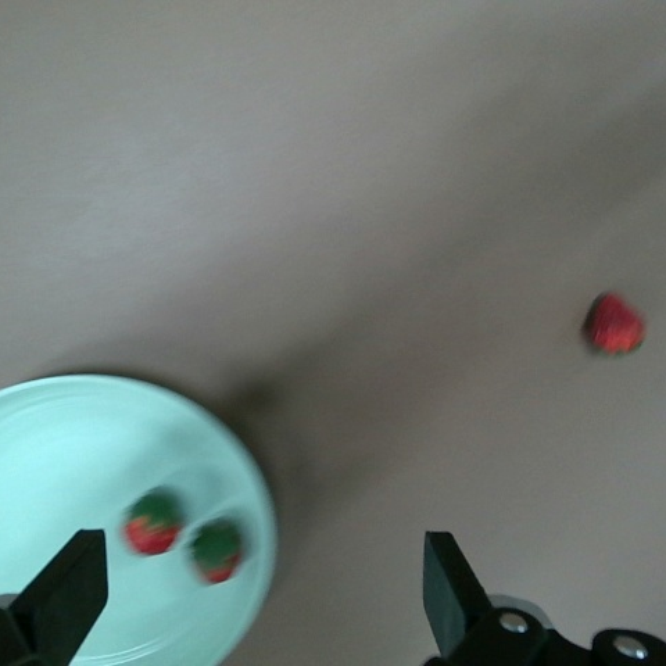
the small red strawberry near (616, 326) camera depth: 33.5cm
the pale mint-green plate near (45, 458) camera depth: 29.2cm
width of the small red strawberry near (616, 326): 3.6cm
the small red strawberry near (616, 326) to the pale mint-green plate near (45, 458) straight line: 34.8cm
